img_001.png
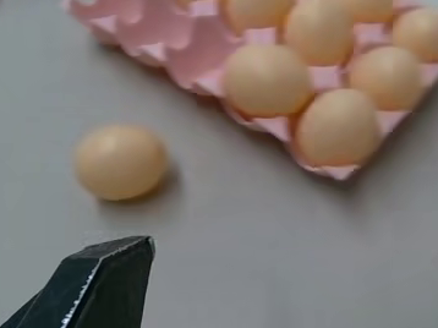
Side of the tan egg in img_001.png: right.
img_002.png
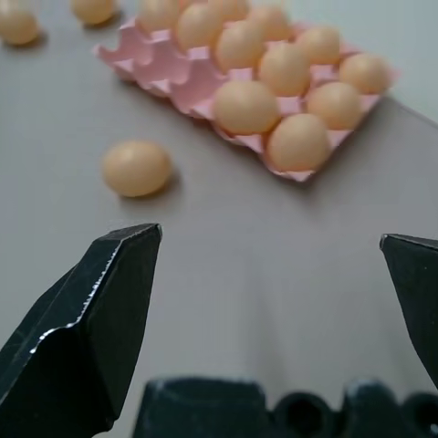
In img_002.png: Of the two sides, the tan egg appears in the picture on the right.
